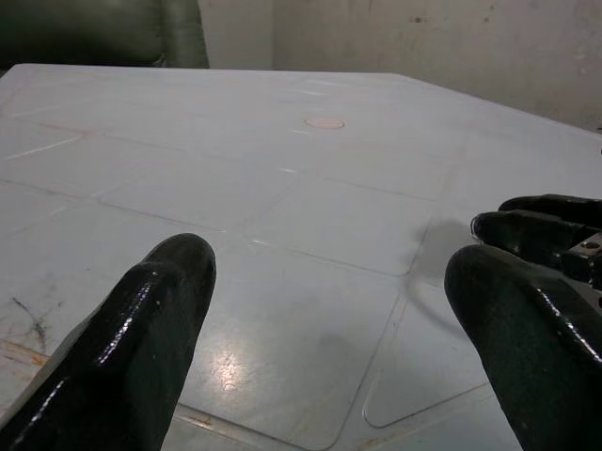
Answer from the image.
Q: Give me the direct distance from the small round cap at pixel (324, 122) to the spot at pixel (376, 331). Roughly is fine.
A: Approximately 14 inches.
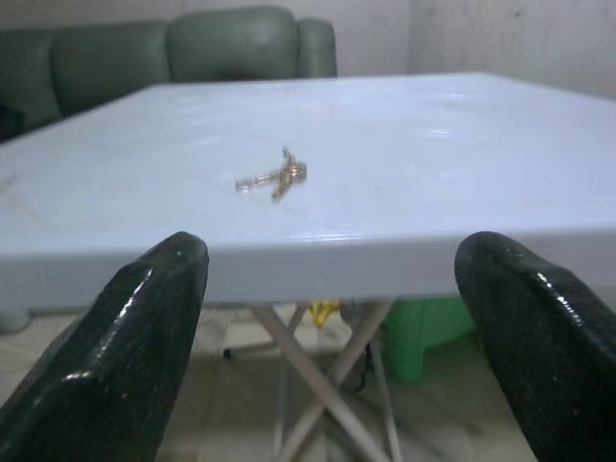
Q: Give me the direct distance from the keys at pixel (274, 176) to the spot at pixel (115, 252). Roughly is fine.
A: Approximately 5 inches.
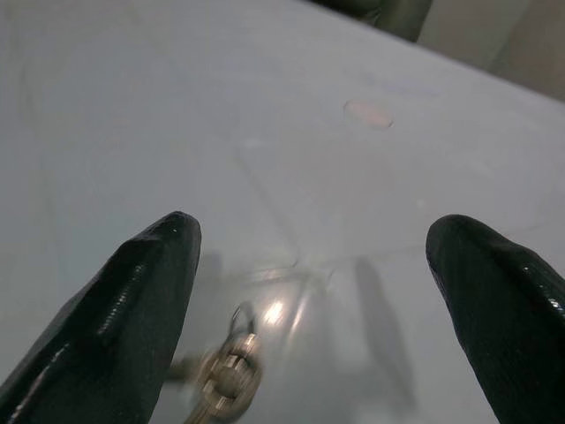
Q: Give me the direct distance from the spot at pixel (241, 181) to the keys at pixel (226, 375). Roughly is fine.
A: Approximately 5 inches.
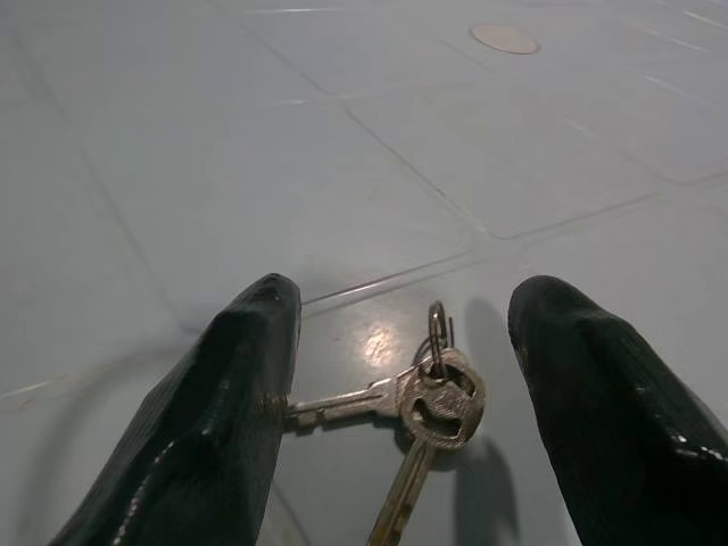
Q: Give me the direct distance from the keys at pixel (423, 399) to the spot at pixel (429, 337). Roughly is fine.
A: Approximately 1 inch.
